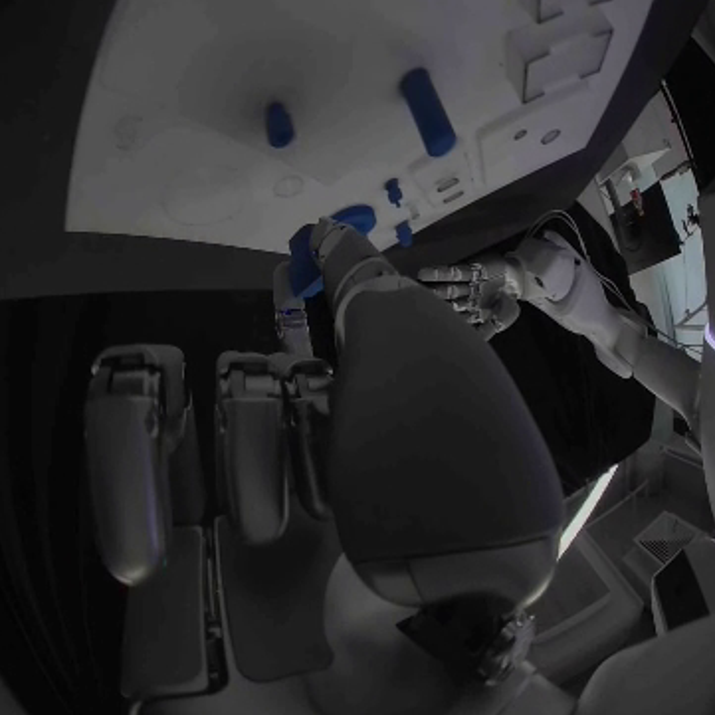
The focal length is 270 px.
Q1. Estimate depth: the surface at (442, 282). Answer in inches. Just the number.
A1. 14.9

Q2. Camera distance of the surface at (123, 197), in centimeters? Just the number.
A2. 11.3

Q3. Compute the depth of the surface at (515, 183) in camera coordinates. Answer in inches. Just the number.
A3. 12.3

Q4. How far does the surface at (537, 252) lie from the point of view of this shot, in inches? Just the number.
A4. 14.2

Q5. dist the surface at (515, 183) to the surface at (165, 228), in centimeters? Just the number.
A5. 43.0

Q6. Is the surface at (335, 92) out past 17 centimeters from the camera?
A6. No.

